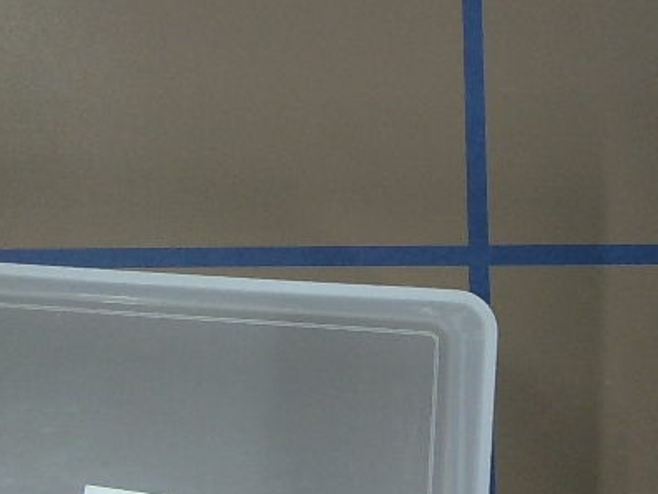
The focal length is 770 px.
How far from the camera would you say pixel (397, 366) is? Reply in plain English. The camera is separated from pixel (397, 366) by 14.9 inches.
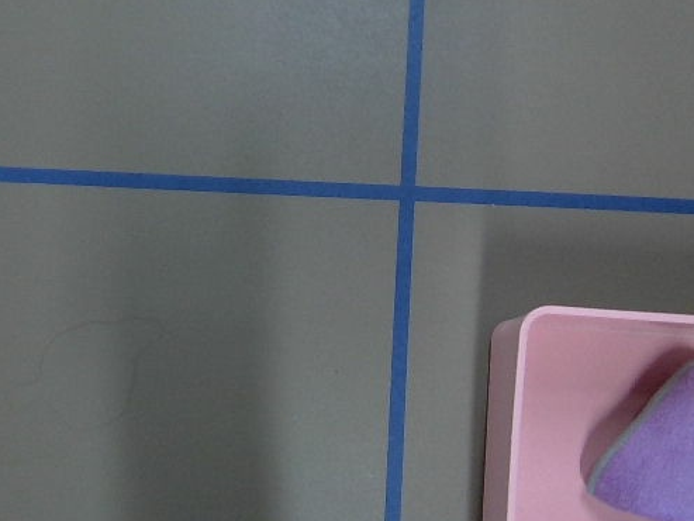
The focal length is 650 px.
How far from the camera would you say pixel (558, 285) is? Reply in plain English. The camera is separated from pixel (558, 285) by 16.7 inches.
